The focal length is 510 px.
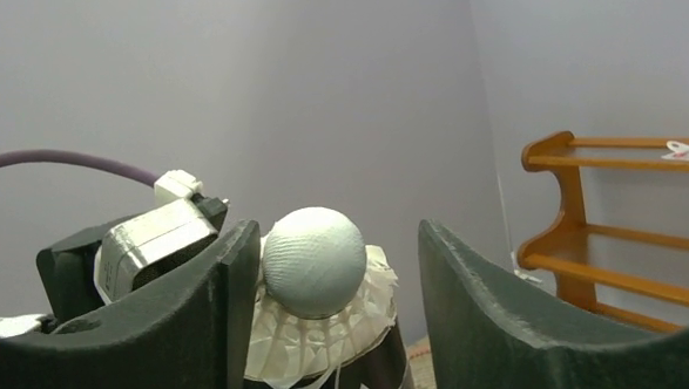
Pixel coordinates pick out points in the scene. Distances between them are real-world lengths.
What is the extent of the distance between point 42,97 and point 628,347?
0.713 m

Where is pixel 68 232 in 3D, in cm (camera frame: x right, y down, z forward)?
(-35.2, 4.8, 64.8)

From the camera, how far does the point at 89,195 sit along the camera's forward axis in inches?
25.74

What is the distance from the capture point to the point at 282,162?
77.6 centimetres

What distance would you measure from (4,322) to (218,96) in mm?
423

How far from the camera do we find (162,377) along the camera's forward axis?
0.221 ft

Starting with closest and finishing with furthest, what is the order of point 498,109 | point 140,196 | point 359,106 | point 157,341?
point 157,341, point 140,196, point 359,106, point 498,109

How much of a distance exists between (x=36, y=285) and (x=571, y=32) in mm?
810

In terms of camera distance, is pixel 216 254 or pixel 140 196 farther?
pixel 140 196

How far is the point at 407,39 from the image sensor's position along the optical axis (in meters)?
0.854

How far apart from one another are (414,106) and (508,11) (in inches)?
8.54

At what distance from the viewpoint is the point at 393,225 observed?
88.5 cm

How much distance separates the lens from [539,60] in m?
0.811

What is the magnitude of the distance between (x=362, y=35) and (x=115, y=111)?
391 millimetres

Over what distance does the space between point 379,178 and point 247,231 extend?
0.735 m

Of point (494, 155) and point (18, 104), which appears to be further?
point (494, 155)

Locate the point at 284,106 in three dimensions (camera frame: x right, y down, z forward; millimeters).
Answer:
(-91, -134, 767)

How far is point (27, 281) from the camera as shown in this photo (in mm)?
633

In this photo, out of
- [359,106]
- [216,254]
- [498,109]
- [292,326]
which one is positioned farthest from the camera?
[498,109]

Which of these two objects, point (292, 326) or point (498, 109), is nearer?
point (292, 326)

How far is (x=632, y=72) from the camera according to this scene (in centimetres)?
68.4

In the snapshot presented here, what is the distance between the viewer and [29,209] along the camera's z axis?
0.626 meters

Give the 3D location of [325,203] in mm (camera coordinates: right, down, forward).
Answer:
(-30, 14, 817)
